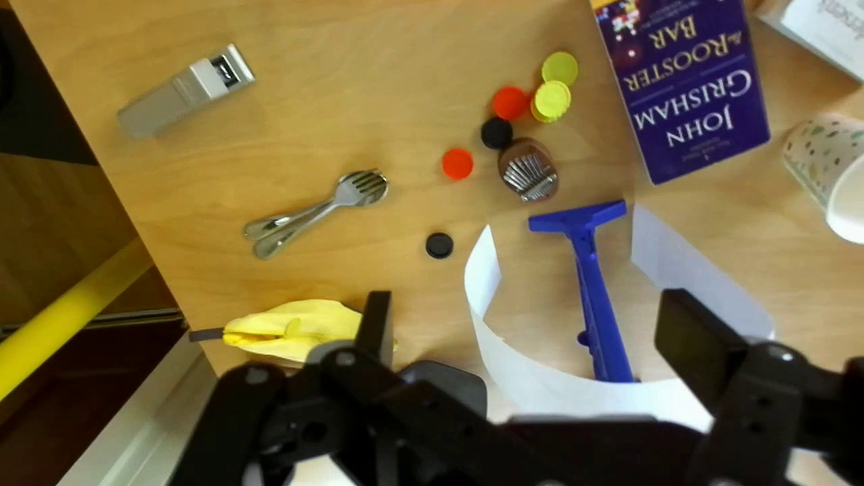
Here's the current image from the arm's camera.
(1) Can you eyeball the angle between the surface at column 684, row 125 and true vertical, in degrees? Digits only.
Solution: 89
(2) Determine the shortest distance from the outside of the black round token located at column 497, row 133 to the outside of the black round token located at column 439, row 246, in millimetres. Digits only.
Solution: 115
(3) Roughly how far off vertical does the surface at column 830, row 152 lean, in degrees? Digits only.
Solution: 11
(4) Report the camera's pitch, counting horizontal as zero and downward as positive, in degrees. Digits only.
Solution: 59
